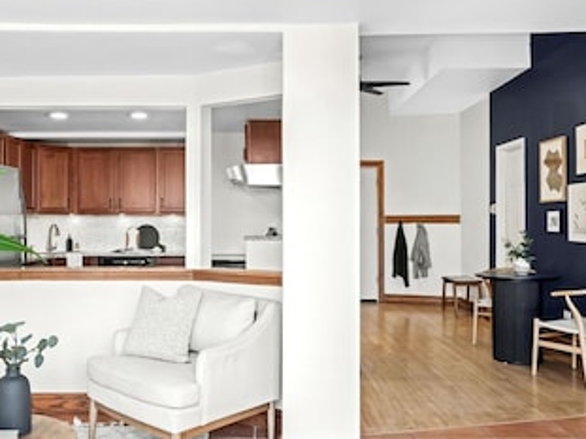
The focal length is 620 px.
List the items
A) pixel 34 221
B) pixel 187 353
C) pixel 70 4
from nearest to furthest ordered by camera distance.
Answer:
pixel 70 4, pixel 187 353, pixel 34 221

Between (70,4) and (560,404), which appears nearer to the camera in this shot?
(70,4)

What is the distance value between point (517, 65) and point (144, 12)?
13.3 feet

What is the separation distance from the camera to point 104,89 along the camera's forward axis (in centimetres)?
427

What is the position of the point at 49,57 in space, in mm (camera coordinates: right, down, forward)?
(-1487, -988, 3754)

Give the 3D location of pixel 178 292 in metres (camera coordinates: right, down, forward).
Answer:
(-0.71, 0.45, 3.80)

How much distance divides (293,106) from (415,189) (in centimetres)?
608

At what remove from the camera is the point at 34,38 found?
337 cm

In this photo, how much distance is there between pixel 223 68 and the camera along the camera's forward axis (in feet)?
13.5

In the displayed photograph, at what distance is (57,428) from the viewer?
248 cm

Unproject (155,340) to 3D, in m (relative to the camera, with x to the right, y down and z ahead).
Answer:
(-0.80, 0.70, 3.57)

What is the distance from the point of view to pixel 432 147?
29.8 feet

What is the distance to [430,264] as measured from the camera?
895cm

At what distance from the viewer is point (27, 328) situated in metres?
4.22

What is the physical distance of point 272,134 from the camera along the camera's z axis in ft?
17.5

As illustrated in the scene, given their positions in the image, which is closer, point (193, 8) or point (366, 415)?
point (193, 8)

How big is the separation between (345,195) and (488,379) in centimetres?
249

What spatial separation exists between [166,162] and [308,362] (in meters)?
4.17

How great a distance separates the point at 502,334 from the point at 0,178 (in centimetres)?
438

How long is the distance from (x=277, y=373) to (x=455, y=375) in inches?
80.0

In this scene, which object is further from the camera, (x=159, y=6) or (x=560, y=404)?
(x=560, y=404)

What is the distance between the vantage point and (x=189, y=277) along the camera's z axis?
4121mm

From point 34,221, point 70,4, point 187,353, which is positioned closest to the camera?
point 70,4
